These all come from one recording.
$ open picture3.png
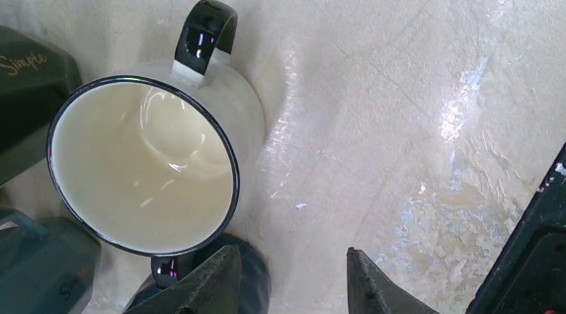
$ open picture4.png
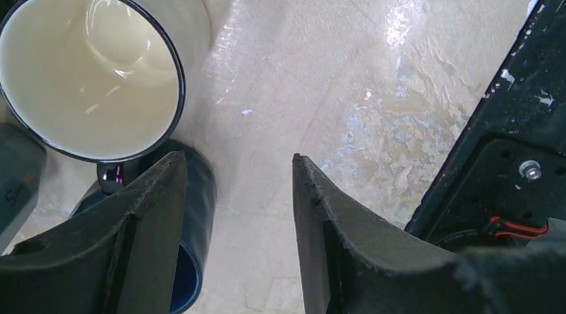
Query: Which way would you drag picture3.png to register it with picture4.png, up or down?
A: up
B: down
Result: A
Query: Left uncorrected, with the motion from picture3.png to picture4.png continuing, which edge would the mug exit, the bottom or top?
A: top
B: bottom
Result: A
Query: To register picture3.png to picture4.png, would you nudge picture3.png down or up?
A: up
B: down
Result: A
